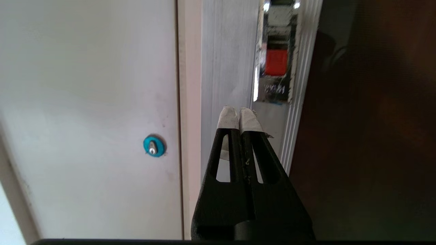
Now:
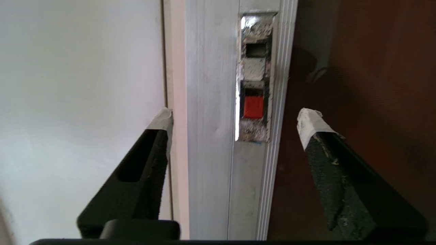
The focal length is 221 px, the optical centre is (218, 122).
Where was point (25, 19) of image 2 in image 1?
out of view
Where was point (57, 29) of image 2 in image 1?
out of view
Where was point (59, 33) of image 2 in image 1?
out of view
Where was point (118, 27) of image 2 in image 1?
out of view
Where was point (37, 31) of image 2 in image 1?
out of view
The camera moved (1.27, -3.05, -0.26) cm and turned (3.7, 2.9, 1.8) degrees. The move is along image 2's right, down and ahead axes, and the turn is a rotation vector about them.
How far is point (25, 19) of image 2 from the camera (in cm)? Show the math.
In image 1: out of view, so can't triangulate
Depth ≈ 38.4 cm
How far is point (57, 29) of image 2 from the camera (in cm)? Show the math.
In image 1: out of view, so can't triangulate
Depth ≈ 38.1 cm
